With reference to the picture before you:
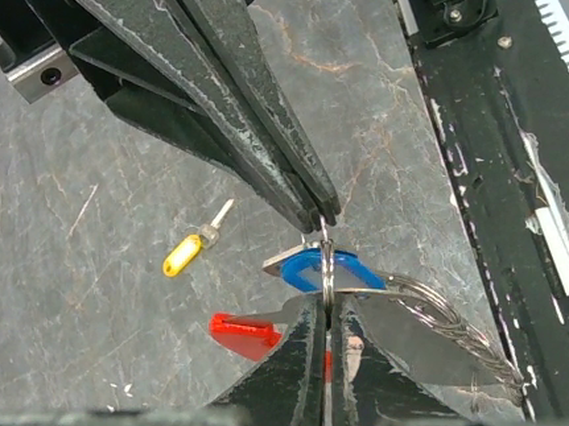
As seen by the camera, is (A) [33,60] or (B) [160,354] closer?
(A) [33,60]

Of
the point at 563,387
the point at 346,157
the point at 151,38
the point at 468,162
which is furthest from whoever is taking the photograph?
the point at 346,157

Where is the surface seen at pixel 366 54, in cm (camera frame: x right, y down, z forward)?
(7.9, -15.2, 54.9)

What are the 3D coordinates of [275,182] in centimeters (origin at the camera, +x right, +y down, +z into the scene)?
(-0.2, -0.7, 13.5)

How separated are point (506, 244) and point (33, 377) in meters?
0.473

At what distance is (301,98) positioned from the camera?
0.566 metres

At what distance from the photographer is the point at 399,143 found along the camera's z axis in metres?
0.492

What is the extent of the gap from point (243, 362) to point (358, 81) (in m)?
0.278

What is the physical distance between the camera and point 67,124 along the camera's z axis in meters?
0.729

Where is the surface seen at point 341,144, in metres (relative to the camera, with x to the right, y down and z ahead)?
(0.053, -0.062, 0.521)

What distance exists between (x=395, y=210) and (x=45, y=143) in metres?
0.476

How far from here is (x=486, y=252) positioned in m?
0.417

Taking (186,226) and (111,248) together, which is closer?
(186,226)

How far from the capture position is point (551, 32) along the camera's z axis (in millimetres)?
463

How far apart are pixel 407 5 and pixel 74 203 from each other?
1.367ft

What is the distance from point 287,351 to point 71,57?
10.3 cm

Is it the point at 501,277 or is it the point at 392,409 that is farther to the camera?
the point at 501,277

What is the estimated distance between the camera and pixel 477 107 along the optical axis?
470mm

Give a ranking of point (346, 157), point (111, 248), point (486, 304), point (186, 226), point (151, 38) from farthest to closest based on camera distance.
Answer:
point (111, 248), point (186, 226), point (346, 157), point (486, 304), point (151, 38)

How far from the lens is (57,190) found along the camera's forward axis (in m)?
0.686

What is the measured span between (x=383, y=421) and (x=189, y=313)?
46.8 centimetres

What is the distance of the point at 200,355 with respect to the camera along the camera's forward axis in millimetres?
503

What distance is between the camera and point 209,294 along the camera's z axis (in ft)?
1.722
